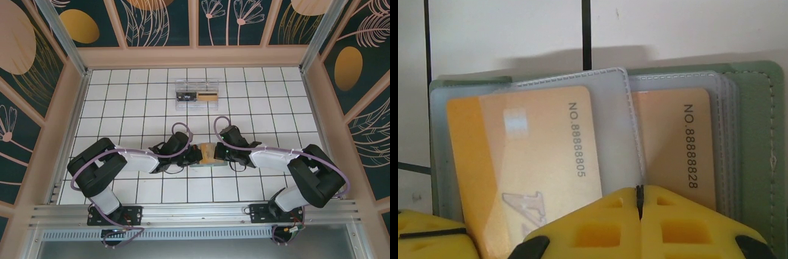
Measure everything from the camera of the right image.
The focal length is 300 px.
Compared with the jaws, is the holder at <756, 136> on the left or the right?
For the holder at <756, 136>, it's right.

